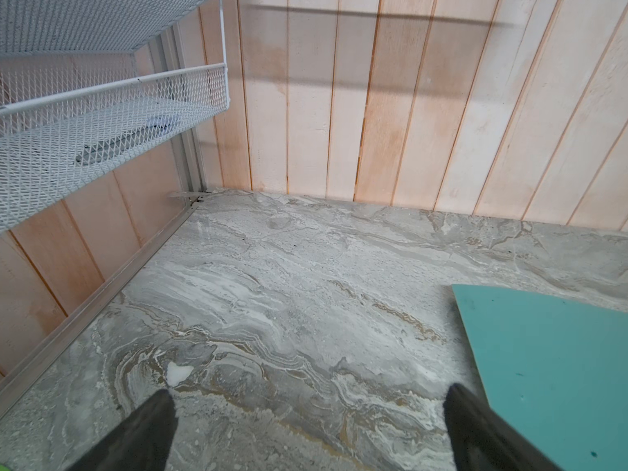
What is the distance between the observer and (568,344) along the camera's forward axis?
247mm

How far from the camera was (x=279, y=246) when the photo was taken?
350mm

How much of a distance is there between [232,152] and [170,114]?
0.212 metres

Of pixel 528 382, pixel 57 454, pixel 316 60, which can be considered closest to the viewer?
pixel 57 454

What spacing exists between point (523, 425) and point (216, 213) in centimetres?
39.3

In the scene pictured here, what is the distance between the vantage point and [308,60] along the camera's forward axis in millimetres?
399

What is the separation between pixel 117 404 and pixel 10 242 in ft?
0.582

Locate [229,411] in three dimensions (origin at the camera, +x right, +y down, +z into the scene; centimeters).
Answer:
(-6.2, 12.0, 19.6)

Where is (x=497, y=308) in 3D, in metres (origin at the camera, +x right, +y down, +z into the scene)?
(0.173, 0.065, 0.261)

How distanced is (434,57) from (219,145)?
349 millimetres

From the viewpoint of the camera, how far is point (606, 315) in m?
0.274

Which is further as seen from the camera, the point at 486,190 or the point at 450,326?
the point at 486,190

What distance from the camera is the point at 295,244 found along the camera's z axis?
1.166 feet

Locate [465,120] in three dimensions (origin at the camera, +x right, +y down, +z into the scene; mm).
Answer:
(221, -156, 409)

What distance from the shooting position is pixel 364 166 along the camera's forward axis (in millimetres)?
461

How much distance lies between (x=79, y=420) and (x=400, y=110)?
47.4 centimetres

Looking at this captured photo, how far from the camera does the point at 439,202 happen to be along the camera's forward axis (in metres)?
0.472

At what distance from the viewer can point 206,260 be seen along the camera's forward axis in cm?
32.3

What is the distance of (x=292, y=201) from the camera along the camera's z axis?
441 mm

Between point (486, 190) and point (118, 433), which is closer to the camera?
point (118, 433)

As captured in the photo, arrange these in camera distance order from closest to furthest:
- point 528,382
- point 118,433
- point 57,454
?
point 118,433 < point 57,454 < point 528,382

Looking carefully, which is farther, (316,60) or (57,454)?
(316,60)

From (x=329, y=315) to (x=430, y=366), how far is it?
9.6cm
